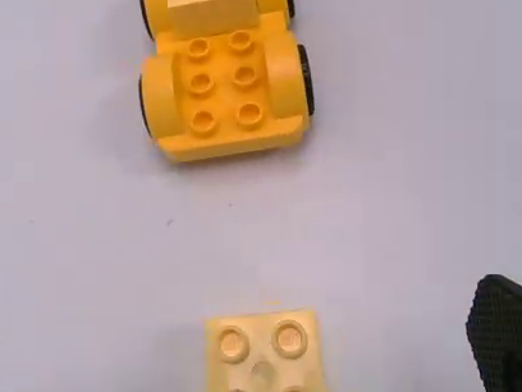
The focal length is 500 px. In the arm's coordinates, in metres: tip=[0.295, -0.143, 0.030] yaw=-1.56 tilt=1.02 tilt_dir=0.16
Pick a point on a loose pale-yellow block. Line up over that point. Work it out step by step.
Loose pale-yellow block: pixel (264, 372)
Where the gripper would land: (273, 342)
Offset right in the image ~ -0.003 m
Offset up in the image ~ -0.008 m
Image right, in the arm's axes = (cos(yaw), sin(yaw)) = (cos(-1.56), sin(-1.56)) = (0.011, -1.000)
Image up, in the arm's axes = (-sin(yaw), cos(yaw)) = (1.000, 0.011)
Move = offset right * image right + offset up * image up = -0.003 * (0.011, -1.000) + (-0.008) * (1.000, 0.011) = (-0.008, 0.003) m
Goal = tip + move = (0.295, -0.143) + (-0.008, 0.003) = (0.287, -0.140) m
Length of the move = sqrt((-0.008)**2 + 0.003**2) = 0.009 m
Lined up to begin with (within 0.02 m)? 0.009 < 0.02, so yes
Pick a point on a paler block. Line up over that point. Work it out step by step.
Paler block: pixel (213, 5)
Where the gripper would land: (273, 342)
Offset right in the image ~ -0.014 m
Offset up in the image ~ 0.108 m
Image right, in the arm's axes = (cos(yaw), sin(yaw)) = (cos(-1.56), sin(-1.56)) = (0.011, -1.000)
Image up, in the arm's axes = (-sin(yaw), cos(yaw)) = (1.000, 0.011)
Move = offset right * image right + offset up * image up = -0.014 * (0.011, -1.000) + 0.108 * (1.000, 0.011) = (0.108, 0.015) m
Goal = tip + move = (0.295, -0.143) + (0.108, 0.015) = (0.403, -0.128) m
Length of the move = sqrt(0.108**2 + 0.015**2) = 0.109 m
Lined up to begin with (within 0.02 m)? 0.109 >= 0.02, so no
